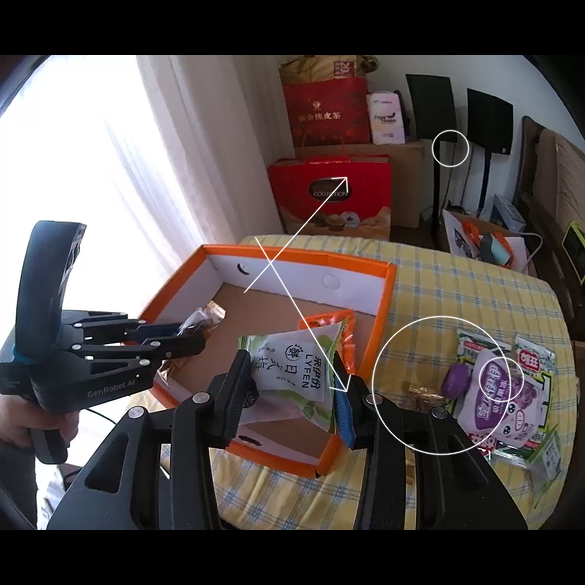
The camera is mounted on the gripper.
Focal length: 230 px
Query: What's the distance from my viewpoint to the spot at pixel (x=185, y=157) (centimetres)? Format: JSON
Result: {"estimate_cm": 27.1}
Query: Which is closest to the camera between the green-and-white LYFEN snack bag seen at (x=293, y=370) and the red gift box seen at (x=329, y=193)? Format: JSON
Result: {"estimate": "green-and-white LYFEN snack bag"}
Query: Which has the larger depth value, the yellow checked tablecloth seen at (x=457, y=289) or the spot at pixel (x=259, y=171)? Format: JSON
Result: {"estimate": "spot at pixel (x=259, y=171)"}
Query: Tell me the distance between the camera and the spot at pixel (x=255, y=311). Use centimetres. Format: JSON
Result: {"estimate_cm": 28.2}
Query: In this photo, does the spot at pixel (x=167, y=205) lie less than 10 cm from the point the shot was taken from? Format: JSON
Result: {"estimate": false}
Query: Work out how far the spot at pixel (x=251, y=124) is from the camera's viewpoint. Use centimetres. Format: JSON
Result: {"estimate_cm": 36.5}
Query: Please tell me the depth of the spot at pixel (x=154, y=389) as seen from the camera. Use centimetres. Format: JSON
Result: {"estimate_cm": 15.5}
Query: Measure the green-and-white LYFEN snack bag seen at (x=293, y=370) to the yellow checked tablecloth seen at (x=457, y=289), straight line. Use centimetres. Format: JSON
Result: {"estimate_cm": 25.4}
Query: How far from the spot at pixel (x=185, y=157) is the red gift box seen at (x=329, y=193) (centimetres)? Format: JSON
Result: {"estimate_cm": 38.4}
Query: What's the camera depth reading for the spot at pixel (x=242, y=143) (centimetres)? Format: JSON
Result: {"estimate_cm": 37.6}
